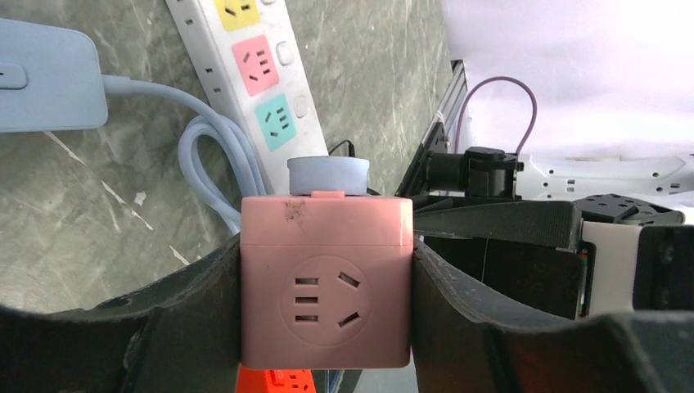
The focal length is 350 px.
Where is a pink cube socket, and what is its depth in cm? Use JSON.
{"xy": [326, 241], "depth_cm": 11.5}
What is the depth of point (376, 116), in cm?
45.2
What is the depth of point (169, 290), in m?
0.09
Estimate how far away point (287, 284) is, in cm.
11.4
